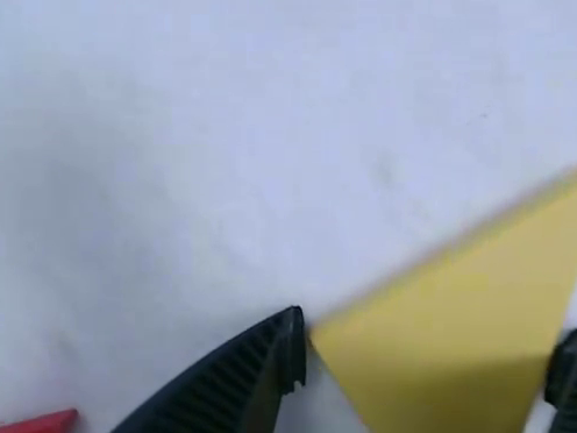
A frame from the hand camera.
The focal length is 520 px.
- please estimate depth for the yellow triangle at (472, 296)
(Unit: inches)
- approx. 4.7 inches
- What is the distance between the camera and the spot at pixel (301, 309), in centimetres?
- approx. 13.3 centimetres
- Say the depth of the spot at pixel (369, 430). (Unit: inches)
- approx. 5.2 inches
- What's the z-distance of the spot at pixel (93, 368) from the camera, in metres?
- approx. 0.151 metres
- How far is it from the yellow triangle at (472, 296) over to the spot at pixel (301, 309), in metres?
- approx. 0.042 metres
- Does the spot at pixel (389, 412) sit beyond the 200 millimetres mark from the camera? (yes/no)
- no
